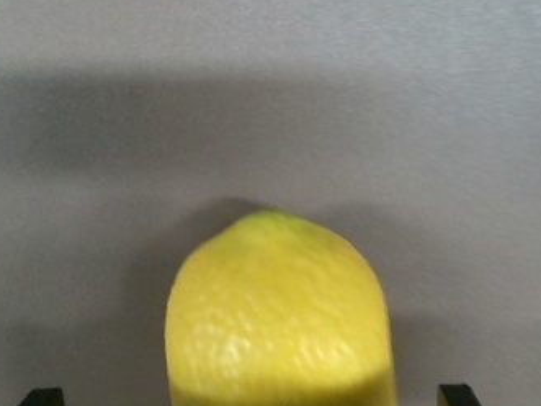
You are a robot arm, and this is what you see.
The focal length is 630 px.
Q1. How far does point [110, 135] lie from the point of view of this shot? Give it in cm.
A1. Somewhere near 18.2 centimetres.

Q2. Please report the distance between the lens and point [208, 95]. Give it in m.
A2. That's 0.178 metres.

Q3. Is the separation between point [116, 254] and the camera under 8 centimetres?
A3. no

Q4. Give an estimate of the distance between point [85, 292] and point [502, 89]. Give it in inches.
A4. That's roughly 5.3 inches.

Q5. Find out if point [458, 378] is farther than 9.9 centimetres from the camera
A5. yes

